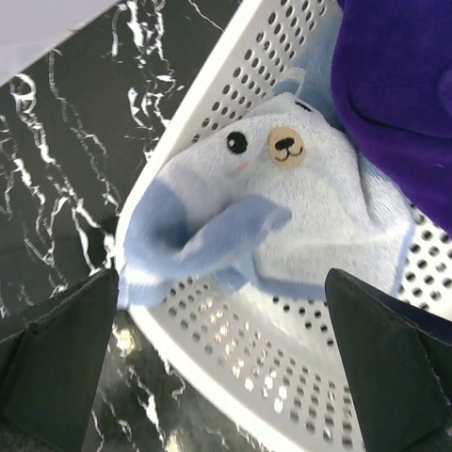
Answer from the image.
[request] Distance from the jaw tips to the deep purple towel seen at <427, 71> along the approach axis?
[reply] The deep purple towel seen at <427, 71> is 10.8 cm ahead.
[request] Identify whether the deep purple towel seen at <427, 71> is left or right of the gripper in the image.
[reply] The answer is right.
